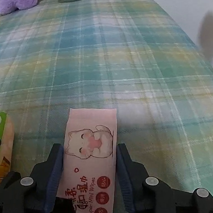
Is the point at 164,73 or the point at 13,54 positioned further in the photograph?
the point at 13,54

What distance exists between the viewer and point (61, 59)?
20.6cm

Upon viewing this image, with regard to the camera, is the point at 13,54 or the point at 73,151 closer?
the point at 73,151

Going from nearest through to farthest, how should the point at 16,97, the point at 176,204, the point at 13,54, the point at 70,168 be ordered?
1. the point at 176,204
2. the point at 70,168
3. the point at 16,97
4. the point at 13,54

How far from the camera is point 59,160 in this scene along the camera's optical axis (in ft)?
0.334

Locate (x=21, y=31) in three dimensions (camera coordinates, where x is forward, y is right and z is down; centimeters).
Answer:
(27.3, -15.7, -14.3)

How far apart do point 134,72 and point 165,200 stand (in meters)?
0.146

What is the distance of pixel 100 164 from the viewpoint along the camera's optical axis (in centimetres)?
11.1

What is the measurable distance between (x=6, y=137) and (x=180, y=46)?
24.1 centimetres

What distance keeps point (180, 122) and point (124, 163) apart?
0.258 ft

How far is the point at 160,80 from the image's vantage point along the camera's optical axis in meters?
0.179

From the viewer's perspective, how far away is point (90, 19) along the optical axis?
28.0 cm

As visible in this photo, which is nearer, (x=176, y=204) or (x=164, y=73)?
(x=176, y=204)

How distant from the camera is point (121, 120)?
14.9cm

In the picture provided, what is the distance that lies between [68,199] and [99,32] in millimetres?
229

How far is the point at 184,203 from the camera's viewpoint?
66 mm

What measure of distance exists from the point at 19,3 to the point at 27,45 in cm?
22.3

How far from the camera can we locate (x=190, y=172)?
0.386 ft

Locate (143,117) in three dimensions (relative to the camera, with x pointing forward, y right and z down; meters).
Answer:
(0.151, 0.033, 0.010)

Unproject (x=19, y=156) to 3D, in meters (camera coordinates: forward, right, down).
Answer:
(0.128, -0.073, 0.043)

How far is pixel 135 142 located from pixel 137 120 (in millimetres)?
22

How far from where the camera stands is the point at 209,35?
0.579 m

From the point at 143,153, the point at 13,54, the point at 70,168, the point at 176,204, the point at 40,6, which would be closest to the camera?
the point at 176,204
